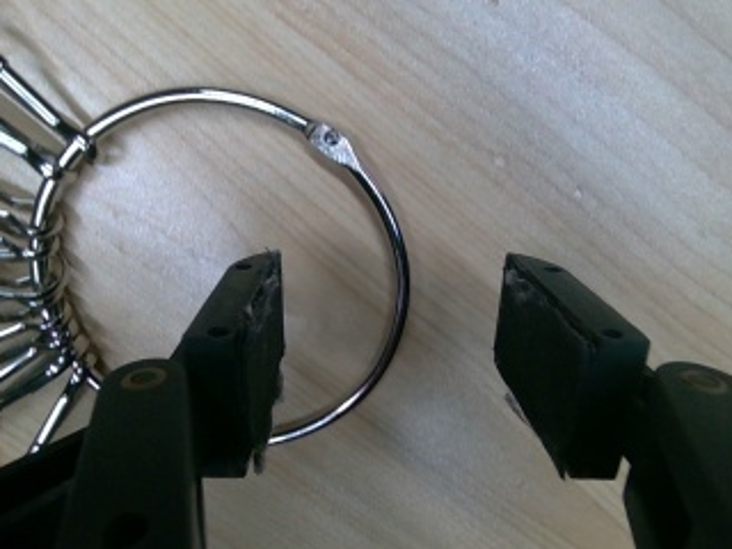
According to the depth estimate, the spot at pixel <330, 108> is 11 cm from the camera.
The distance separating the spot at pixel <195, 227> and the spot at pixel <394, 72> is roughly 6 cm.
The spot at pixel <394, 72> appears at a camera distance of 11 cm.
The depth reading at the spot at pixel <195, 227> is 12 cm.
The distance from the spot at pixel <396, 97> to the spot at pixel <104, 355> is 10 cm.
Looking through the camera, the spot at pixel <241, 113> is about 11 cm away.
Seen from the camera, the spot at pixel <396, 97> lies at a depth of 11 cm.
